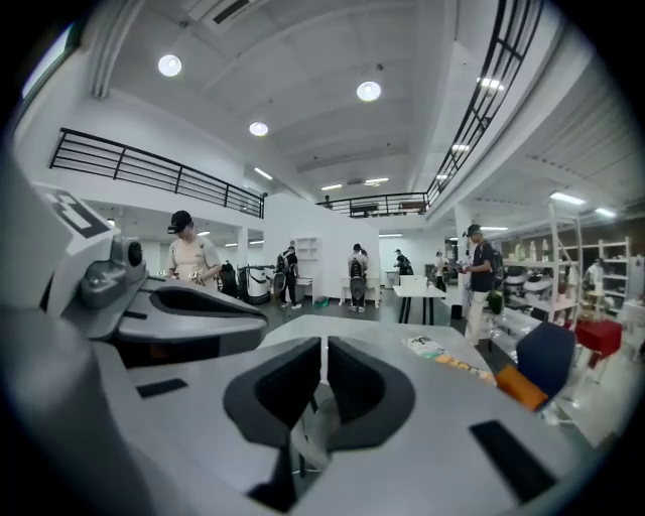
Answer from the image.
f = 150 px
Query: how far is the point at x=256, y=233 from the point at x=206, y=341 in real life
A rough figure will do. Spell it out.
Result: Five hundred forty-seven centimetres.
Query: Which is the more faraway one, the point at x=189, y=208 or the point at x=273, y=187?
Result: The point at x=273, y=187.
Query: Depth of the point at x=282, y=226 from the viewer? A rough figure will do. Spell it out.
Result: Four hundred fifty-eight centimetres.
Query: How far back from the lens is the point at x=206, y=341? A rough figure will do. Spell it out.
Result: Six centimetres.
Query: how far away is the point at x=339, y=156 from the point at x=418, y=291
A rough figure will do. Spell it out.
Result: Five hundred sixty-nine centimetres.
